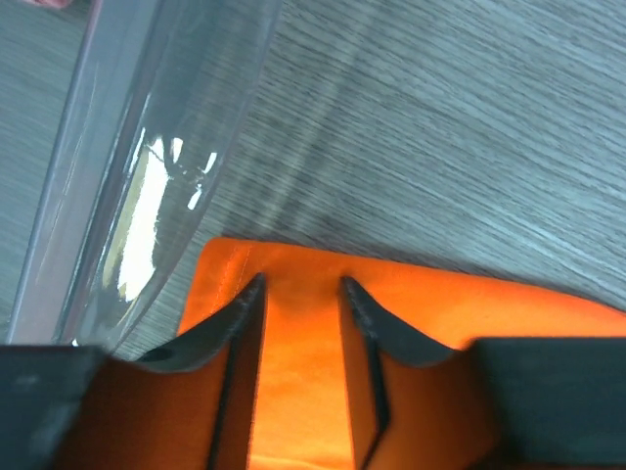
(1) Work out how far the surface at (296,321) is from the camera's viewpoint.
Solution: The surface at (296,321) has a depth from the camera of 0.164 metres.
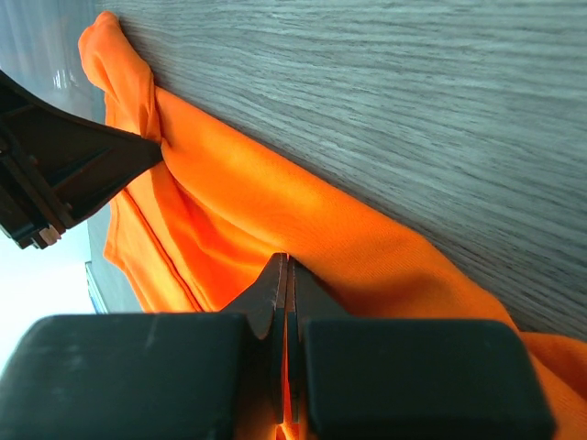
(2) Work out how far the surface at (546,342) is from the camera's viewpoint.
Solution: The surface at (546,342) has a depth from the camera of 0.082 metres.
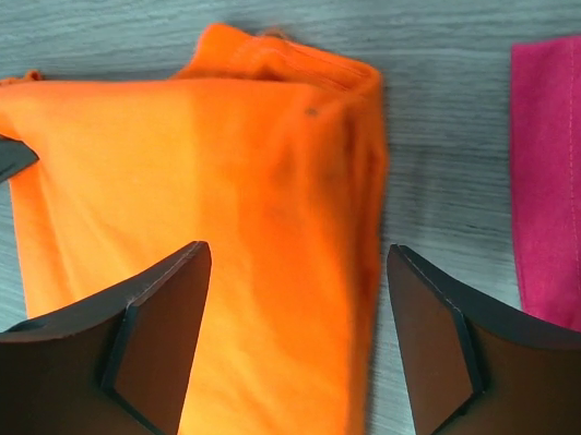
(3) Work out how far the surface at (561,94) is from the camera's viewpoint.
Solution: The surface at (561,94) has a depth from the camera of 0.125 metres.
